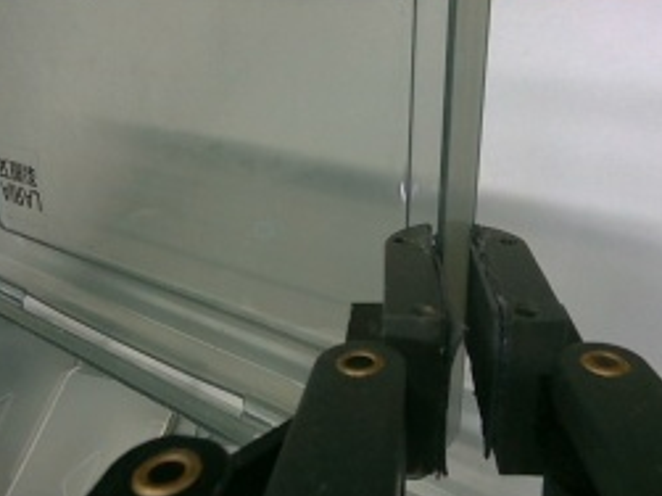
closer one? point (499, 431) / point (607, 280)
1: point (607, 280)
2: point (499, 431)
=> 2
Which is at a greater distance from the camera, point (3, 428) or point (510, 162)?
1: point (510, 162)
2: point (3, 428)
=> 2
Is it point (486, 112) or point (621, 122) that's closer to the camera?
1: point (621, 122)
2: point (486, 112)
=> 1
What's the depth of point (629, 75) in this frame?
1: 155 millimetres
2: 325 millimetres
3: 74 millimetres
=> 1
Distance of point (607, 280) relative to point (621, 122)?
1: 7 millimetres
2: 13 millimetres
3: 24 millimetres
4: 47 millimetres
=> 4
Distance, point (499, 431) to point (486, 112)?
1: 124 millimetres
2: 58 millimetres
=> 1
